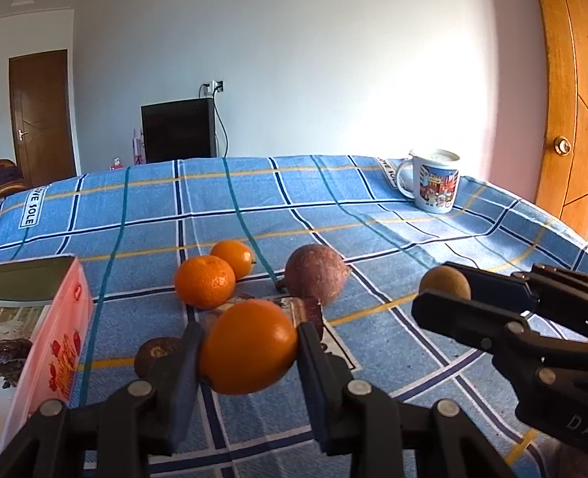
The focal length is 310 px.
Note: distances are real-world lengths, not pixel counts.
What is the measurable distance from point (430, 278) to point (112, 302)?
233 mm

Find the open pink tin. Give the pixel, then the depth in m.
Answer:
(60,327), 0.137 m

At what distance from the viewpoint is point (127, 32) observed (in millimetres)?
1991

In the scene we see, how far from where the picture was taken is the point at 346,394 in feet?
0.249

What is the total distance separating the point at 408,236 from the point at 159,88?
2291mm

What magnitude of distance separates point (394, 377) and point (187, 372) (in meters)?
0.140

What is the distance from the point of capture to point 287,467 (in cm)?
11.3

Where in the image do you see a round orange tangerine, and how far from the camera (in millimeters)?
[248, 346], 97 millimeters

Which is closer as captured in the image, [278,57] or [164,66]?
[278,57]

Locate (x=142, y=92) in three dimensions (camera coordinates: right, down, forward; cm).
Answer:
(-122.4, -126.5, 210.4)

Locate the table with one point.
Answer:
(432, 233)

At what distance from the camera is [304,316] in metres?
0.180

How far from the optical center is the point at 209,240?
0.333m

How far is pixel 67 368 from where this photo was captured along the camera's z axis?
132 millimetres

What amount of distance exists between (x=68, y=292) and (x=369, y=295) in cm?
23.5

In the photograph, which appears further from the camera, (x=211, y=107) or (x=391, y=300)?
(x=211, y=107)

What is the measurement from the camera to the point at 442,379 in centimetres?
16.8

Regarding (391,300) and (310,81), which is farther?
(310,81)

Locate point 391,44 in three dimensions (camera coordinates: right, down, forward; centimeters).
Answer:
(44.5, -82.3, 105.2)

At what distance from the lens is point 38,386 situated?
0.095 meters
